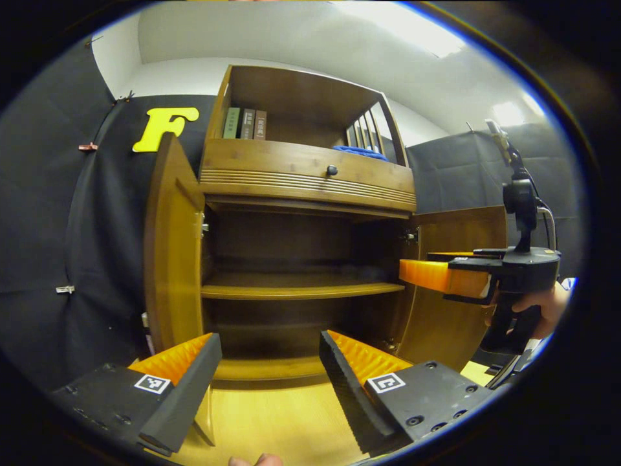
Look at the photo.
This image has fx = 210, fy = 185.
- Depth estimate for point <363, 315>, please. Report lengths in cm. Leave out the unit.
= 75.7
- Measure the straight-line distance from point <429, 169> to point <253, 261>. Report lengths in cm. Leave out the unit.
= 120.0
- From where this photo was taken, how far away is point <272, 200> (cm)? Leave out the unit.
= 42.2
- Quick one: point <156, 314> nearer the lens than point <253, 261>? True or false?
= true
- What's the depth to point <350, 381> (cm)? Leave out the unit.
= 7.6
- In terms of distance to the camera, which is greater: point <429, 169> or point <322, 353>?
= point <429, 169>
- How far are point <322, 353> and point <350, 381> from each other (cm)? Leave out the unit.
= 6.5
